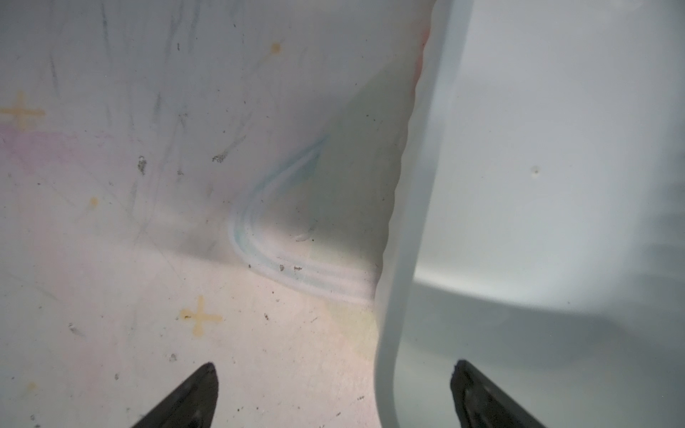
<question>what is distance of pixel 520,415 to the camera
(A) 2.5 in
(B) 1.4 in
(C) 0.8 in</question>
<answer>(A) 2.5 in</answer>
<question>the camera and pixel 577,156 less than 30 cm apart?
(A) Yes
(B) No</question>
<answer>(A) Yes</answer>
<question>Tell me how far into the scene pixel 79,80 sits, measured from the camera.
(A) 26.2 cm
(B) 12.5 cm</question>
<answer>(B) 12.5 cm</answer>
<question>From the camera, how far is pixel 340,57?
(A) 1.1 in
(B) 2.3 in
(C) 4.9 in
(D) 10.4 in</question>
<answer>(C) 4.9 in</answer>
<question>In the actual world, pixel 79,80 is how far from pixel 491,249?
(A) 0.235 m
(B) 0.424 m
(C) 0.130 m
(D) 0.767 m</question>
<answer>(A) 0.235 m</answer>
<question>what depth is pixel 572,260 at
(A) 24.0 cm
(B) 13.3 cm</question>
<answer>(B) 13.3 cm</answer>
